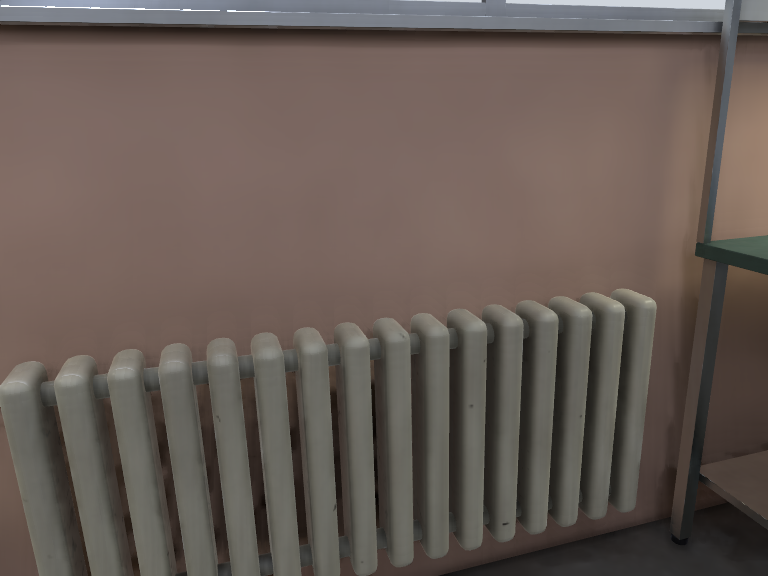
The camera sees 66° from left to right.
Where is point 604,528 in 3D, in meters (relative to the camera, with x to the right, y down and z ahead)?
(0.632, 0.689, 1.679)

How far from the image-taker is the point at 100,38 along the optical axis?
3.337 feet

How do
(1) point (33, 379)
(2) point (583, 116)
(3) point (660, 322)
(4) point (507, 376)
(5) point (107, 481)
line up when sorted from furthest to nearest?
(3) point (660, 322) → (2) point (583, 116) → (4) point (507, 376) → (5) point (107, 481) → (1) point (33, 379)

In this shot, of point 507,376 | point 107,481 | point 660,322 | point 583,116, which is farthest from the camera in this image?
point 660,322

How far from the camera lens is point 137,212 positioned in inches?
43.56

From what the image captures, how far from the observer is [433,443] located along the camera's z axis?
1.232m

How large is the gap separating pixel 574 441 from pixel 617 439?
156mm

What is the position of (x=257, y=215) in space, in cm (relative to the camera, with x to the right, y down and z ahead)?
(-25.3, -14.5, 117.2)

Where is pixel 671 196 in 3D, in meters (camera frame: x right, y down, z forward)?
(0.711, -0.226, 1.448)

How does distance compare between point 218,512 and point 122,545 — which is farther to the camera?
point 218,512

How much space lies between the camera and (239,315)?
1.214m

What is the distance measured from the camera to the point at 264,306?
122.4 cm

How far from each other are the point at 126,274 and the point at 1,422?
14.81 inches

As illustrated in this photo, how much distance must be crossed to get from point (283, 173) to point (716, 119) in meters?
0.995

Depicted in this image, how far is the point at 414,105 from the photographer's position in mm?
1205

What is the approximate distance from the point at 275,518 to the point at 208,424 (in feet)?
0.809

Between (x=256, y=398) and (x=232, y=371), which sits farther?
(x=256, y=398)

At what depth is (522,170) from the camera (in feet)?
4.310

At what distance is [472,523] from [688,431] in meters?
0.664

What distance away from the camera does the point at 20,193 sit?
1043 millimetres

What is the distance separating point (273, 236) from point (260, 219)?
4.3 cm

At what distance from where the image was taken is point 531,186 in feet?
4.365
